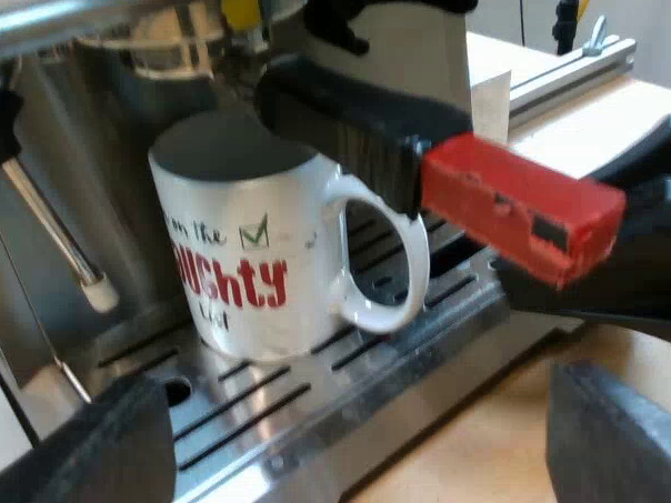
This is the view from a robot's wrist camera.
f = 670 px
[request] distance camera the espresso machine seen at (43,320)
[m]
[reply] About 0.315 m from the camera.
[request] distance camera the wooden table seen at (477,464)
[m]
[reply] About 0.324 m from the camera.
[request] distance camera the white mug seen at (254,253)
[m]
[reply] About 0.275 m from the camera.
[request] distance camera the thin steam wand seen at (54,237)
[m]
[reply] About 0.294 m from the camera.
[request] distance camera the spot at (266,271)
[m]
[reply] About 0.281 m from the camera.
